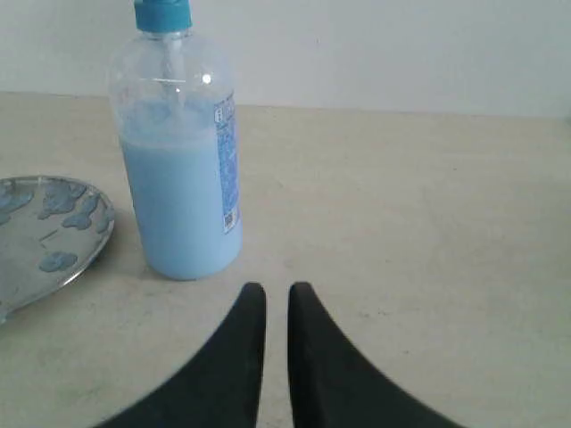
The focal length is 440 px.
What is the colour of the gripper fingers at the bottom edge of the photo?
The gripper fingers are black.
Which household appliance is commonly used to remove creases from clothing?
An iron
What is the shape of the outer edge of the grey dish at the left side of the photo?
Rounded
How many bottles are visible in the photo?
One bottle
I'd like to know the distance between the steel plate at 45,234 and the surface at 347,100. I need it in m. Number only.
0.423
